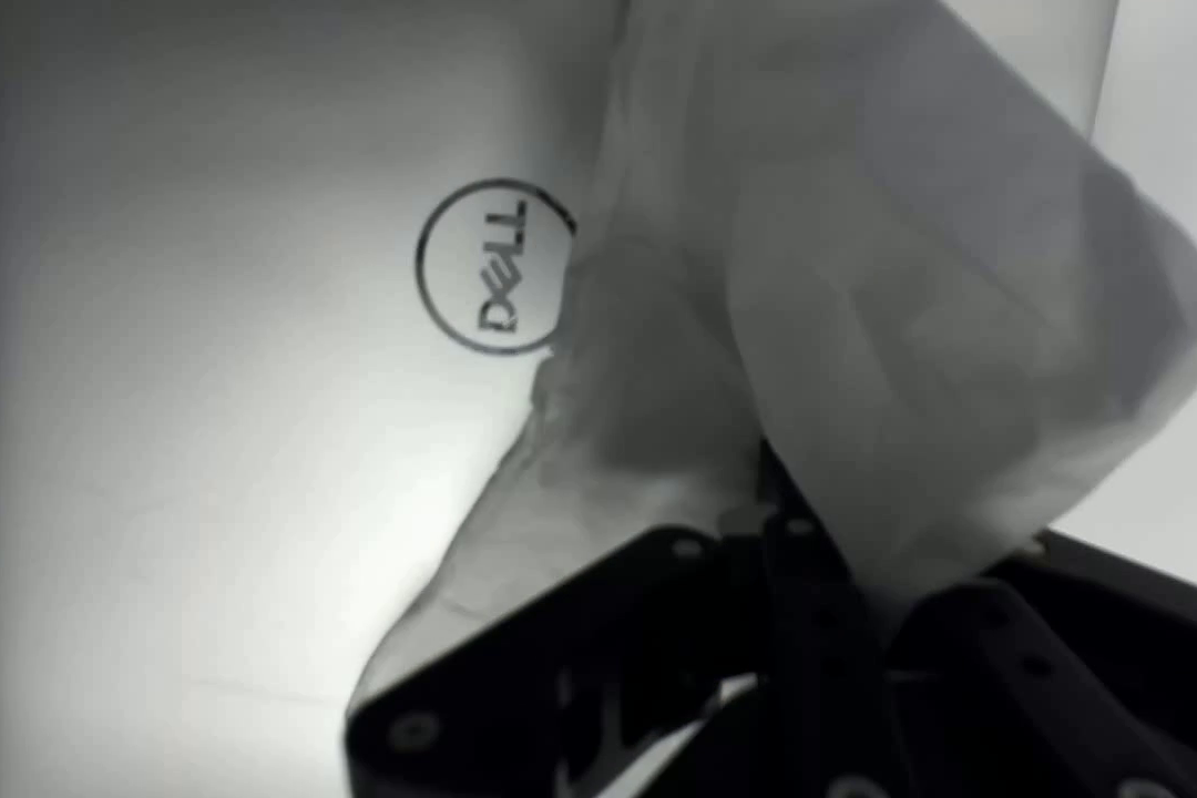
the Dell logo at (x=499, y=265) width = 3.3 cm
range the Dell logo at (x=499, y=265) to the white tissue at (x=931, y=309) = 9.5 cm
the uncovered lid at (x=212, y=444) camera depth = 18.7 cm
